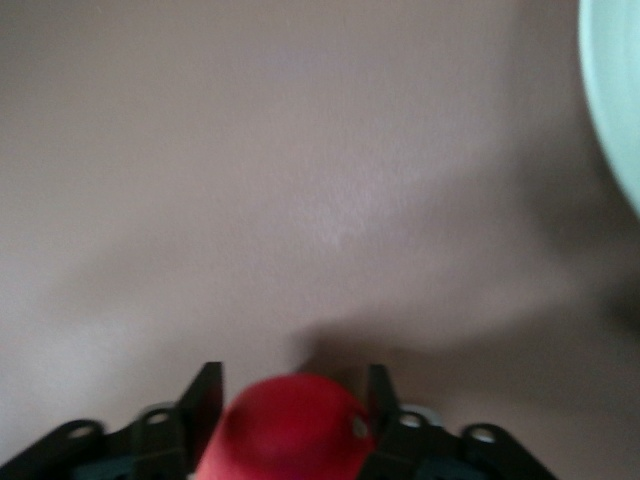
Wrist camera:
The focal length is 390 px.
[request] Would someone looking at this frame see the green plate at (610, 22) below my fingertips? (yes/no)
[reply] No
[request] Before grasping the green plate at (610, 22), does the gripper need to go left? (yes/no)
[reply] No
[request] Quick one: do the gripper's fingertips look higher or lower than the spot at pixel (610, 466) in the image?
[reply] Higher
